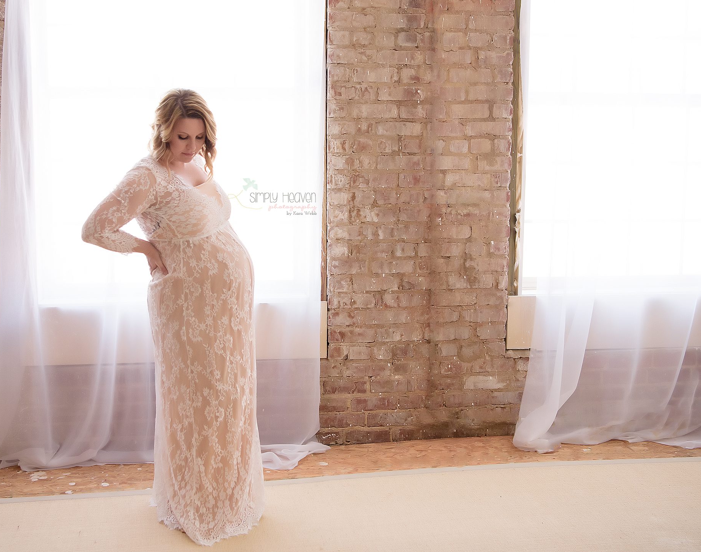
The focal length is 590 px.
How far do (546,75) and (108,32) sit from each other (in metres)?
2.19

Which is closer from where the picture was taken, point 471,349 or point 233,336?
point 233,336

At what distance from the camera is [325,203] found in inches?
122

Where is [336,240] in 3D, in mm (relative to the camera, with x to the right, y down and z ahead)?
(-75, -184, 3094)

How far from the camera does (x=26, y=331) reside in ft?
9.45

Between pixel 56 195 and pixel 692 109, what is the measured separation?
3.31m

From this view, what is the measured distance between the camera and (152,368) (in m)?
2.99

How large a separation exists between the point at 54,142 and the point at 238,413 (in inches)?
64.4

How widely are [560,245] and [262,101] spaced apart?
67.6 inches

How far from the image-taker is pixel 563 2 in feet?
9.96

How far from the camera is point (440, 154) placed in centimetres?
312

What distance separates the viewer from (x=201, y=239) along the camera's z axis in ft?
7.29

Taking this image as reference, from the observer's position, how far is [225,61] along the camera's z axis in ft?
9.56

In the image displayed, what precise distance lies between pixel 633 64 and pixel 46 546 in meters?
3.48

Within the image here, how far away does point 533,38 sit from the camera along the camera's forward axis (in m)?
3.08

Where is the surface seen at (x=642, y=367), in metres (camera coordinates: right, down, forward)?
(1.64, 0.51, 3.33)

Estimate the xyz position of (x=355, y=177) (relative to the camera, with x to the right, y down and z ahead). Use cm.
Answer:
(2, -51, 307)

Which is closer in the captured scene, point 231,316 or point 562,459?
point 231,316

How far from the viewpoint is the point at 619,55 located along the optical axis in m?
3.09

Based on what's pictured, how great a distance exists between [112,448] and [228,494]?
107 centimetres
